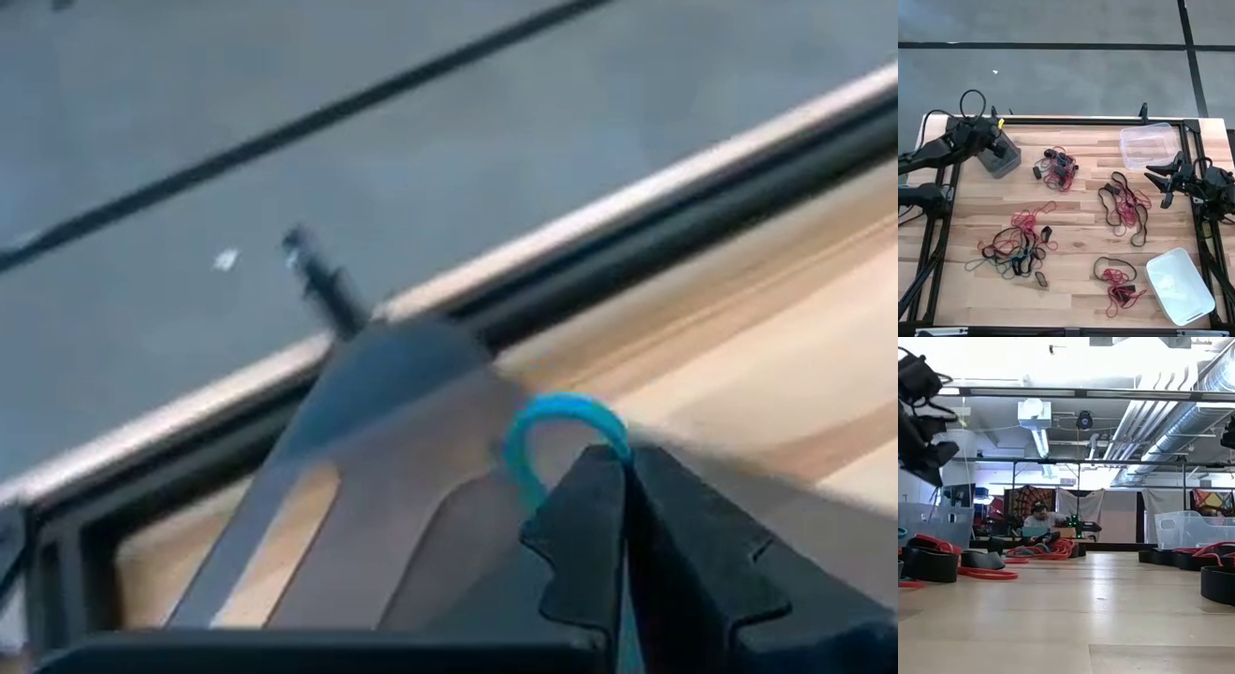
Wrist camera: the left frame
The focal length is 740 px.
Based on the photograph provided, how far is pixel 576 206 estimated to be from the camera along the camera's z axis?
56.29 inches

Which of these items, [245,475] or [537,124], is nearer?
[245,475]

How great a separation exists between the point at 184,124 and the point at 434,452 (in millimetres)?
1824

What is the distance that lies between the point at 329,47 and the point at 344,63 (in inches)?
3.45

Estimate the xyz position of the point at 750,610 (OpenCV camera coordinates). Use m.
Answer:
(0.024, 0.022, 0.057)

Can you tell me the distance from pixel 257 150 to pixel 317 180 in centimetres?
20.3

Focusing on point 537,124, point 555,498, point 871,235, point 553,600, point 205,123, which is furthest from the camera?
point 205,123

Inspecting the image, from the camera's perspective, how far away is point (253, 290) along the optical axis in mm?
1549

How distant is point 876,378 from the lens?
230mm

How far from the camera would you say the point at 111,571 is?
26.3 centimetres

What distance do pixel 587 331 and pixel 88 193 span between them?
182.5 centimetres

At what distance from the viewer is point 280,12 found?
6.725 ft

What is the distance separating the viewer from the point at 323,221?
5.240 ft

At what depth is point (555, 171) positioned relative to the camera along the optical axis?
1497 mm

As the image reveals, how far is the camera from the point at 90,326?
1615 mm

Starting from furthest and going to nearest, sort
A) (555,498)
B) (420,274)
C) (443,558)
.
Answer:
(420,274) > (443,558) > (555,498)

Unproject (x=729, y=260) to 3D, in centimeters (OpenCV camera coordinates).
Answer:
(10.6, -2.9, 27.0)

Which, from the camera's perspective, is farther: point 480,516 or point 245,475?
point 245,475

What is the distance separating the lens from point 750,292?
260mm

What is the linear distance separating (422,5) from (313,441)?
192.4 cm

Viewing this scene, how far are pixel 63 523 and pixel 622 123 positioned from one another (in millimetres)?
1437

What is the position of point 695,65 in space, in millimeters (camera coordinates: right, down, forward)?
(530, -586, 1549)
